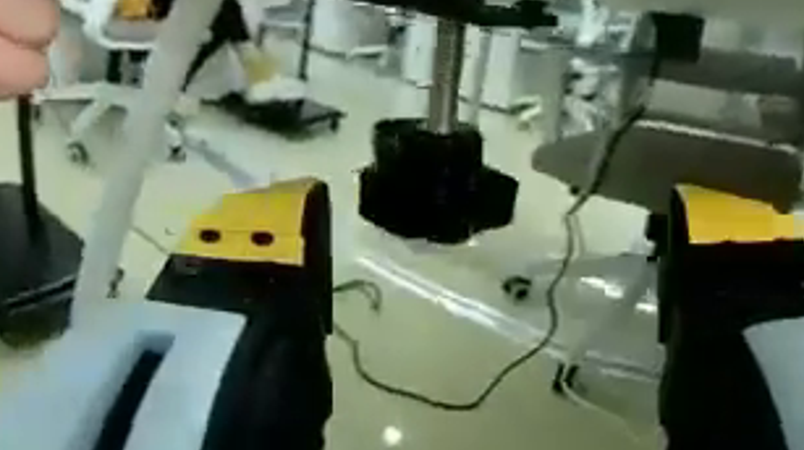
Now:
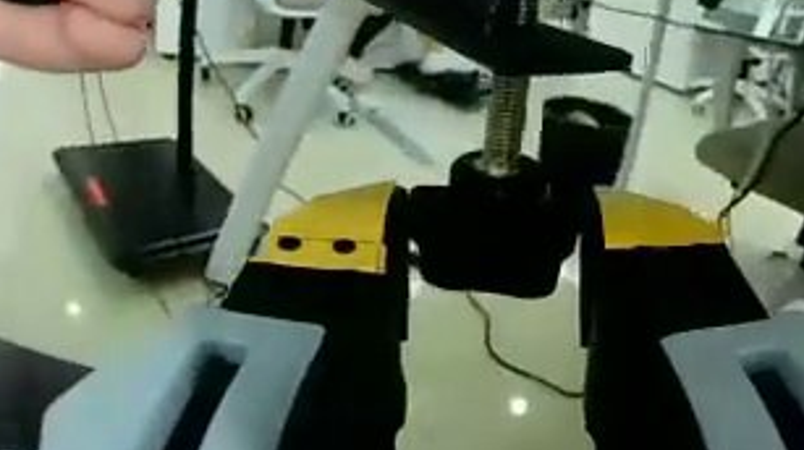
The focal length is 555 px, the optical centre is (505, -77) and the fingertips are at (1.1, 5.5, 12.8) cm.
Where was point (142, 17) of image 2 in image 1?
[47, 38]
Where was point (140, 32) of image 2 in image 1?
[42, 56]
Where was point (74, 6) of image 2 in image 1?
out of view
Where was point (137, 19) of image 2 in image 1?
[42, 41]
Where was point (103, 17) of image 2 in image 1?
[8, 39]
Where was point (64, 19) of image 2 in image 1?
out of view
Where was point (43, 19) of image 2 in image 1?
out of view
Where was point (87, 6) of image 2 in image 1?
out of view
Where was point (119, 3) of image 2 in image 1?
[25, 24]
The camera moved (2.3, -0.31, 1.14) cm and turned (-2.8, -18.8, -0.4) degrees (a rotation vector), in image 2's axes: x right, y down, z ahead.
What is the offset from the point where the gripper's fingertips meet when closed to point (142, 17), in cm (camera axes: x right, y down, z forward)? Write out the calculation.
In image 1: (47, 38)
Lens distortion: too large to triangulate
Depth ≈ 15.7 cm
Right of the camera ≈ -12.3 cm
Down from the camera ≈ 3.2 cm
From the fingertips = (right, down, depth) - fingertips = (-12.3, 3.2, 15.7) - (1.1, 5.5, 12.8) = (-13.4, -2.3, 2.9) cm
Would closing now pinch that exact spot? no
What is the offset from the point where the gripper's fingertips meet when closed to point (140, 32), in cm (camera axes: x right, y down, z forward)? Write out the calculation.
In image 1: (42, 56)
Lens distortion: too large to triangulate
Depth ≈ 16.1 cm
Right of the camera ≈ -12.8 cm
Down from the camera ≈ 3.8 cm
From the fingertips = (right, down, depth) - fingertips = (-12.8, 3.8, 16.1) - (1.1, 5.5, 12.8) = (-13.9, -1.7, 3.3) cm
Would closing now pinch that exact spot? no
